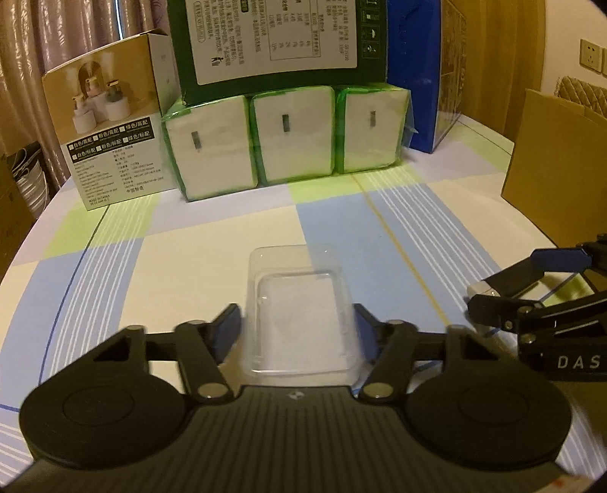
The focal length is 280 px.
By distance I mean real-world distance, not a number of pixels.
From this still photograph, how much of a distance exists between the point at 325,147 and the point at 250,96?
92 mm

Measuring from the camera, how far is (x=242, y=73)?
0.215 m

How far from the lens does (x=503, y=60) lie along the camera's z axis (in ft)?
1.539

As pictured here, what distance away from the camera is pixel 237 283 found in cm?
19.4

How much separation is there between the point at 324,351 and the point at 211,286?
92mm

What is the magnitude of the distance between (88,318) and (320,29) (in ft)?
1.018

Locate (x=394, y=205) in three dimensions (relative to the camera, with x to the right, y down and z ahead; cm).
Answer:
(9.2, -3.3, 25.3)

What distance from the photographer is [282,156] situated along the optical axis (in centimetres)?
27.2

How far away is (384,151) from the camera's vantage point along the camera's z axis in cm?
29.3

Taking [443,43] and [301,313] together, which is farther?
[443,43]

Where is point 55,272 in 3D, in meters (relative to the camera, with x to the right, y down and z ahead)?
(-0.240, 0.031, 0.206)

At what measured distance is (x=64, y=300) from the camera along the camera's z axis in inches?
7.10

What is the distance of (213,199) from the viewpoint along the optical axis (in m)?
0.277

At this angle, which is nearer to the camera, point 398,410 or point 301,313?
point 398,410

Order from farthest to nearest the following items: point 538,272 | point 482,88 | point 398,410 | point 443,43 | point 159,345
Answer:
point 482,88 → point 443,43 → point 538,272 → point 159,345 → point 398,410

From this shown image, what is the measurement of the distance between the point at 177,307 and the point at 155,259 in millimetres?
58

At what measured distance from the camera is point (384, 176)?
0.293 m
